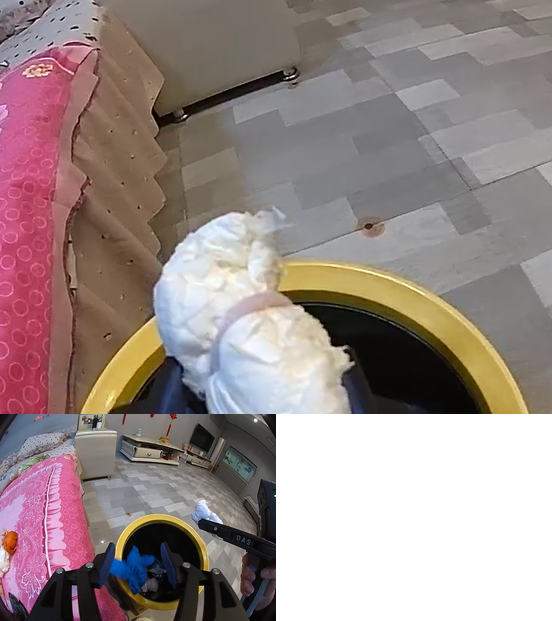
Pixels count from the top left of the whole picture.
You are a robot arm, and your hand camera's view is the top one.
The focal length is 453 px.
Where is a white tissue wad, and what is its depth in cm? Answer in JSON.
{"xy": [264, 365], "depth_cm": 9.7}
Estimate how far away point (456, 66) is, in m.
1.098
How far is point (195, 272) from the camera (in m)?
0.115
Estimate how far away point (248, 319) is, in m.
0.105
